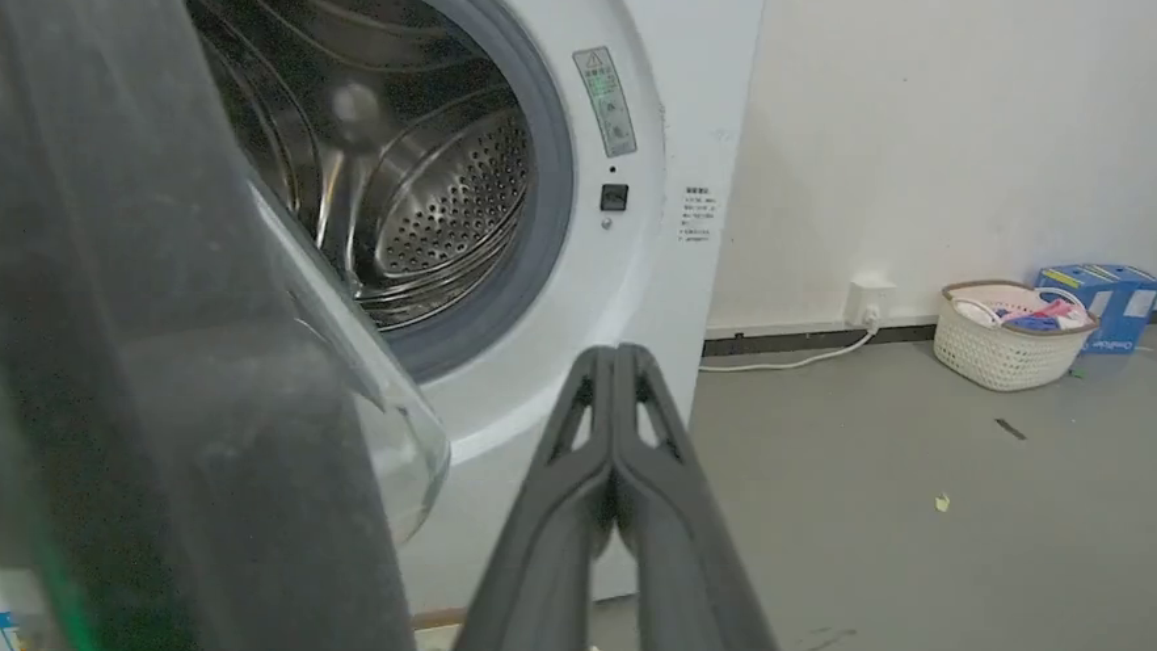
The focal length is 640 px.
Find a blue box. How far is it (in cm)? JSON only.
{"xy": [1115, 289], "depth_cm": 140.3}
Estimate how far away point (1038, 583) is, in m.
0.833
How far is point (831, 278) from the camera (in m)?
1.310
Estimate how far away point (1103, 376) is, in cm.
139.4
